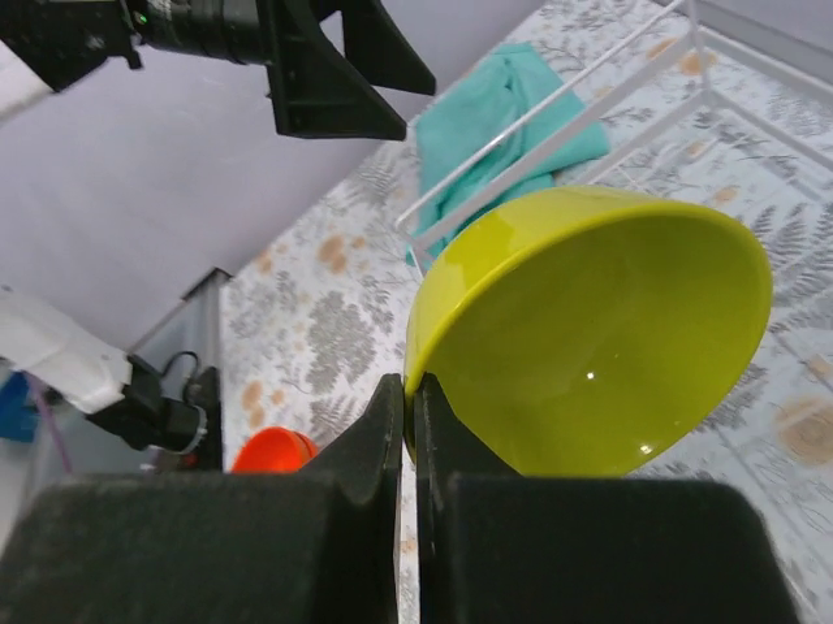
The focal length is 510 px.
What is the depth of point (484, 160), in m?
0.515
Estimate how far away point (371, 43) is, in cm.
39.2
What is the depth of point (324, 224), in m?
0.745
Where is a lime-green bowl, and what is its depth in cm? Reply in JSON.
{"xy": [591, 317], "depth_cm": 18.6}
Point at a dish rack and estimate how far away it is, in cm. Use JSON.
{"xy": [759, 169], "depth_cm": 39.5}
